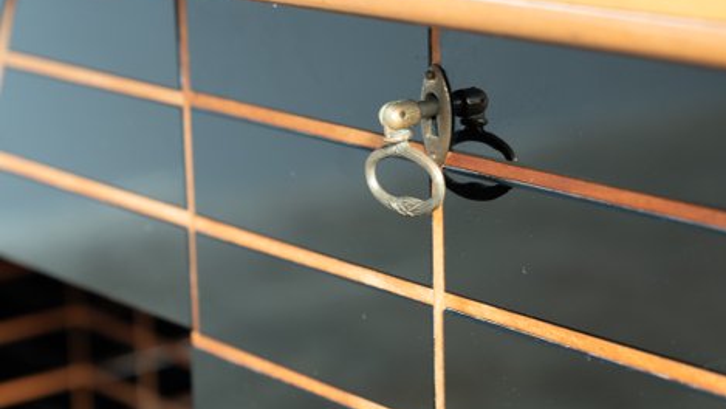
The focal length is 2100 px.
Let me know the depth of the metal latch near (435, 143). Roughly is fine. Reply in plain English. Its depth is about 741 mm.
